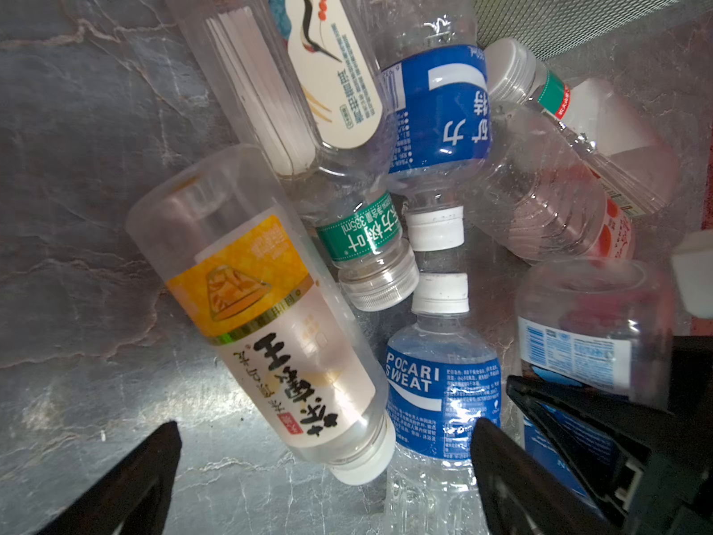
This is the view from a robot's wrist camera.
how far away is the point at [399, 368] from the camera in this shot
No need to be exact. Somewhere near 7in.
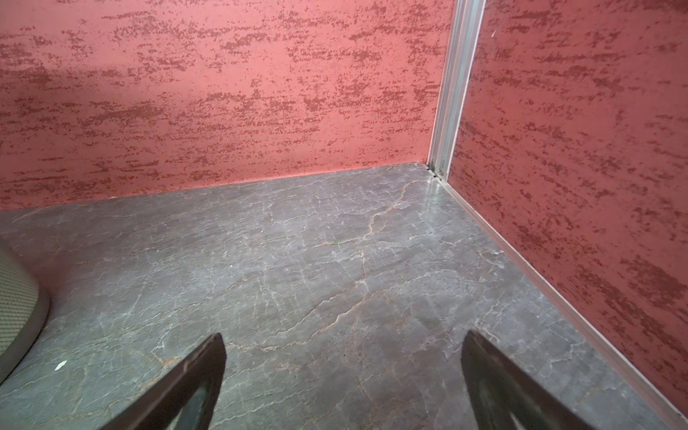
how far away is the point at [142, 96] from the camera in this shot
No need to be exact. Somewhere near 15in.
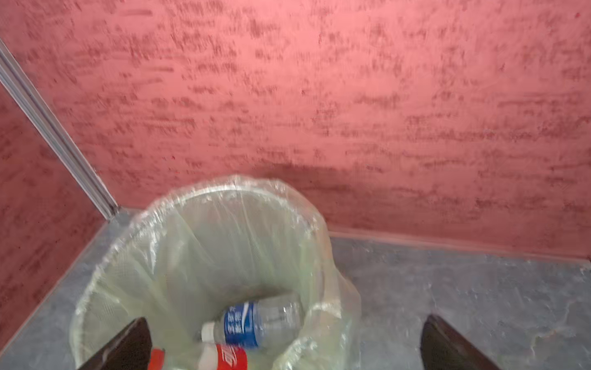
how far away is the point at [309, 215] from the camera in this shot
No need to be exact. Somewhere near 13in.
